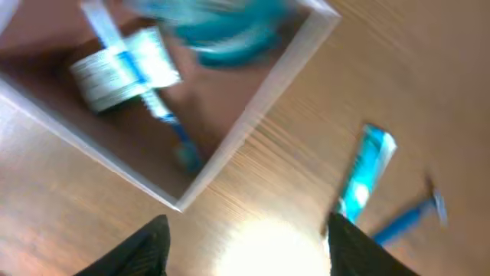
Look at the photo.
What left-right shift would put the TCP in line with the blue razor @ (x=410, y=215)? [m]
0.199 m right.
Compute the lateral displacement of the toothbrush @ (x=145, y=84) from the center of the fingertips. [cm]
9.8 cm left.
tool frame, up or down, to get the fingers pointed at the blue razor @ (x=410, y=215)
Down.
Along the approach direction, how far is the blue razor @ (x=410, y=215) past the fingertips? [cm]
15.8 cm.
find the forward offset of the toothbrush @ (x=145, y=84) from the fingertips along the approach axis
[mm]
175 mm.
